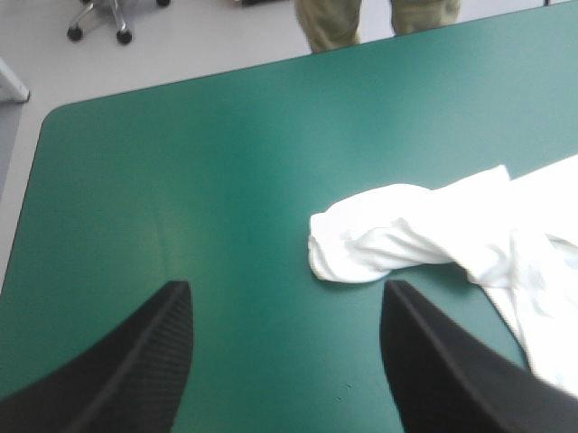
Question: Tell me the sideways distance I'd have to cover to line up with the cloth at (508, 230). Answer in cm.
Answer: 21.3 cm right.

Question: Along the approach direction, how far is the cloth at (508, 230) past the fingertips? Answer in cm.
Answer: 28.5 cm.

